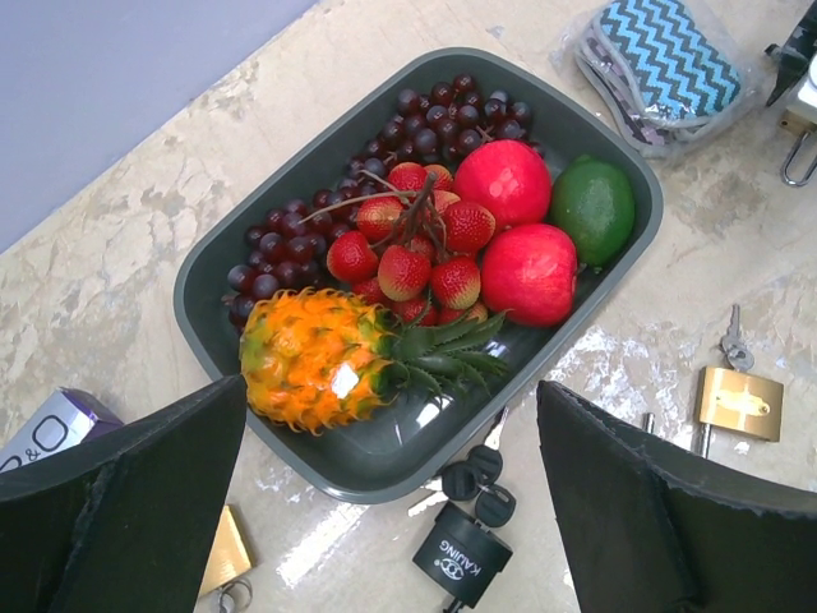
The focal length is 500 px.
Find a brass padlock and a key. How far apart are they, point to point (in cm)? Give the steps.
Brass padlock: at (738, 401), depth ≈ 37.0 cm
Key: at (494, 507), depth ≈ 35.7 cm
Offset across the image ≈ 19.9 cm
Depth offset = 37.0 - 35.7 = 1.3 cm
Distance = √(offset across the image² + depth offset²) = √(19.9² + 1.3²) = 19.9 cm
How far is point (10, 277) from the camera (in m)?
0.47
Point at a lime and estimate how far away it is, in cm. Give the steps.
Position in the image: (594, 203)
Edges: (560, 175), (625, 241)
Size in the image = √((625 - 560)² + (241 - 175)²) = 93 px
Physical size ≈ 7.3 cm
Depth = focal length × physical size / size in the image = 500 × 7.3 / 93 = 39.2 cm
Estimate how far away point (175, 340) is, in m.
0.43
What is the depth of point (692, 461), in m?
0.09
